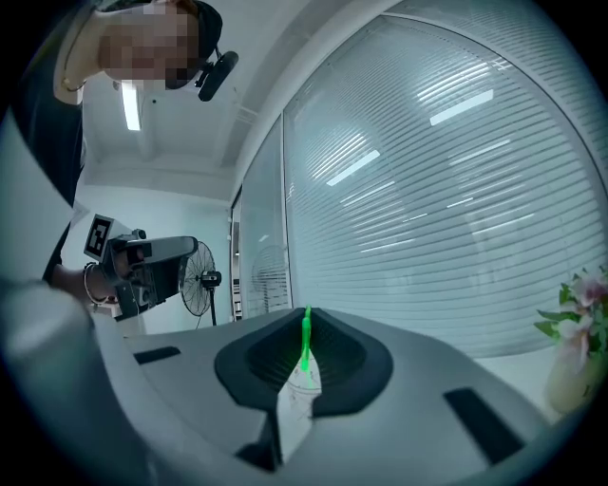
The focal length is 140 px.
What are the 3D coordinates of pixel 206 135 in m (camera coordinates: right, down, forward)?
(-1.738, -1.847, 1.875)

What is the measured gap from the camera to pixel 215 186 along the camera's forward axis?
2369 mm

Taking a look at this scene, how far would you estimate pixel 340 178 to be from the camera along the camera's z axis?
0.505 m

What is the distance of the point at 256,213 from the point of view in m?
1.184

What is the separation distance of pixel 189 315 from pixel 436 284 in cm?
263.8

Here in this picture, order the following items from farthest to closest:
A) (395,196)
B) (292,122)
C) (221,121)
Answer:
1. (221,121)
2. (292,122)
3. (395,196)

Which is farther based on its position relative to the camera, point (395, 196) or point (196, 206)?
point (196, 206)

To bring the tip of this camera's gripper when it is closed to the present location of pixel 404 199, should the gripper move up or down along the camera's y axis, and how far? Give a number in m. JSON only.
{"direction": "up", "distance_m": 0.161}

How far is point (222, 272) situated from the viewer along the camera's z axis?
209.4cm

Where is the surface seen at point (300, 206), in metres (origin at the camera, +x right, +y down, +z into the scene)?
(-0.026, -0.168, 0.691)

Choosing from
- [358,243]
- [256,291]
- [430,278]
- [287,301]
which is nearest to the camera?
[430,278]

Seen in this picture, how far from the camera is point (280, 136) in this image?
36.91 inches

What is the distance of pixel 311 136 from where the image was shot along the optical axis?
0.664 metres

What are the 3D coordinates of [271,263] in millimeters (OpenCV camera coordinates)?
(-220, 145, 890)

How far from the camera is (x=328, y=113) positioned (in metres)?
0.568

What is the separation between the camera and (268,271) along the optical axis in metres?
0.914

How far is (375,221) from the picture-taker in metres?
0.396

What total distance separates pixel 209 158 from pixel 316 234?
3149mm

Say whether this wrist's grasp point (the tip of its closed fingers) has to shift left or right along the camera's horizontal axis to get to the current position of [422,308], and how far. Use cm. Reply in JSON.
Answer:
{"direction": "right", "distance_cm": 29.3}

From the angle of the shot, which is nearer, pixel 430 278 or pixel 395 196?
pixel 430 278

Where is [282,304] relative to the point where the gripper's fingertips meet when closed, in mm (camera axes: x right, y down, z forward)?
(-120, 295, 634)

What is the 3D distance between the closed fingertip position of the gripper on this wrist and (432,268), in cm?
34.5

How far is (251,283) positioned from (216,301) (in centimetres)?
132.1

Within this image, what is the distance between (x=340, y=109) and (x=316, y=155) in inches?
9.61

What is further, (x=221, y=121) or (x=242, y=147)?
(x=242, y=147)

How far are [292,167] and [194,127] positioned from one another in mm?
2468

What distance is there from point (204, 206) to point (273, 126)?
1871mm
